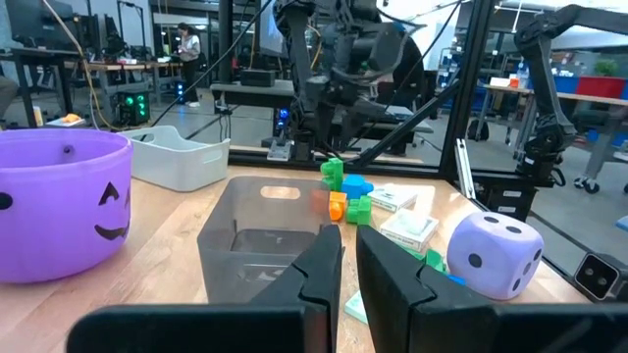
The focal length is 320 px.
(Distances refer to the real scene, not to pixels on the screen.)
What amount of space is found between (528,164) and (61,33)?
4.771 metres

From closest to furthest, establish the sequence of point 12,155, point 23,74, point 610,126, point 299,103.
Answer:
point 12,155 → point 299,103 → point 610,126 → point 23,74

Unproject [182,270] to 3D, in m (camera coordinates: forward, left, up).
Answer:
(0.373, 0.159, -0.106)

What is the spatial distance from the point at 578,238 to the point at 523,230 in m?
2.451

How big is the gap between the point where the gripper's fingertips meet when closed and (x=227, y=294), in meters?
0.229

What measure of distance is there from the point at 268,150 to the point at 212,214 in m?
0.506

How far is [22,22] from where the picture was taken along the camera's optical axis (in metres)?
3.355

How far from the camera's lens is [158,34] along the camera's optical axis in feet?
14.277

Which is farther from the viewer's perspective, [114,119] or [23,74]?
[114,119]

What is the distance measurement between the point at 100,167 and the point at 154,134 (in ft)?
1.346

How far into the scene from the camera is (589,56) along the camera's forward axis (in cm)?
351.8

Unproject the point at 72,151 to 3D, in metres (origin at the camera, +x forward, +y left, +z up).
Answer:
(0.414, 0.322, 0.038)

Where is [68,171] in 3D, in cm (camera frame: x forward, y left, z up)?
(29.0, 22.9, 0.8)

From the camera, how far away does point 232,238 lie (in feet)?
1.425

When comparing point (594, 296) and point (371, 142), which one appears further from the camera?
point (371, 142)

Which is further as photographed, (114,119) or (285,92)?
(114,119)

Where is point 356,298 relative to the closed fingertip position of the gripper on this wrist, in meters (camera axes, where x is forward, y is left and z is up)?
(0.241, -0.034, -0.112)

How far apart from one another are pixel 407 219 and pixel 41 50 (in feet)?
14.817

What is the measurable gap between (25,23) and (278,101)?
3995mm

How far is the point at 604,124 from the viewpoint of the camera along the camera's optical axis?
3179mm

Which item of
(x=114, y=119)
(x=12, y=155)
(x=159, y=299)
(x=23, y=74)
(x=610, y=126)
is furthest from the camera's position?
(x=114, y=119)

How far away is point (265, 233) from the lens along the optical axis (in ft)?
1.531

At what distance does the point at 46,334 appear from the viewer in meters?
0.274

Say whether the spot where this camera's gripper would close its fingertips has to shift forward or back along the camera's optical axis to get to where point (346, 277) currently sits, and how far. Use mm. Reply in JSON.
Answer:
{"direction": "forward", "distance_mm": 276}

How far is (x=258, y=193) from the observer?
18.13 inches

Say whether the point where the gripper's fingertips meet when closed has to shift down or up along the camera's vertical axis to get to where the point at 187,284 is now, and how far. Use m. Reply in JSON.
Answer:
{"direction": "down", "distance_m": 0.097}

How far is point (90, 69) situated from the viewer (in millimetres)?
3695
